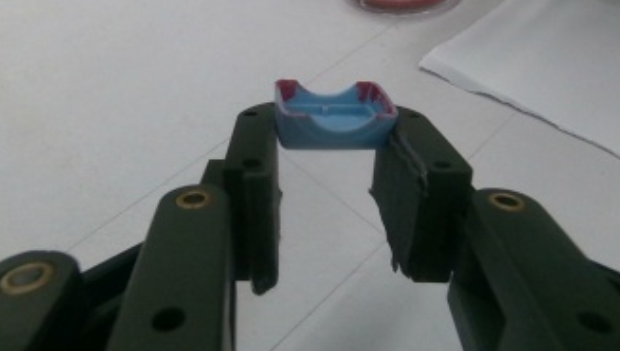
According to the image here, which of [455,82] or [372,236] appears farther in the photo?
[455,82]

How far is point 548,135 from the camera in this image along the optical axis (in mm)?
188

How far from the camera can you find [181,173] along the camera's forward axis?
19.4 centimetres

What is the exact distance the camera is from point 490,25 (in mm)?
238

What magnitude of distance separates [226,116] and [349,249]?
9.9 cm

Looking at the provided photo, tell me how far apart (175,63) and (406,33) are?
0.139 meters

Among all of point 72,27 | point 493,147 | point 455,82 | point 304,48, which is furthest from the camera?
point 72,27

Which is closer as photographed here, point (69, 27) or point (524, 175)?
point (524, 175)

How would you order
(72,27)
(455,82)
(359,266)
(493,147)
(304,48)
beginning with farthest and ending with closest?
1. (72,27)
2. (304,48)
3. (455,82)
4. (493,147)
5. (359,266)

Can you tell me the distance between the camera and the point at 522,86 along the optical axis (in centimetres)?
20.6

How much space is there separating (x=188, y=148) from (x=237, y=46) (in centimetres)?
8.3

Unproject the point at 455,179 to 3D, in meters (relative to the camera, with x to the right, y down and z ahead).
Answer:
(0.025, 0.001, 0.072)

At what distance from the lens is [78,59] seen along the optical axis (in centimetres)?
25.9

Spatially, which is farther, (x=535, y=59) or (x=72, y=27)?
(x=72, y=27)

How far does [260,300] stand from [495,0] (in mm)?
228

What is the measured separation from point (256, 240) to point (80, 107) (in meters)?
0.201

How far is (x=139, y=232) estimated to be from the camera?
0.176m

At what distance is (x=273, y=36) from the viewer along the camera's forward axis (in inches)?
10.01

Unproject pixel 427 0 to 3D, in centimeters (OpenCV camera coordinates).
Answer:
(7.0, -10.5, 24.8)

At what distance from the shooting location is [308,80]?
22.6 cm

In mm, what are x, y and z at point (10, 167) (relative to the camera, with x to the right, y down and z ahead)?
(-154, -4, 206)

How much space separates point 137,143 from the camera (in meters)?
0.209

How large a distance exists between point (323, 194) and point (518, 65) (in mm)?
127
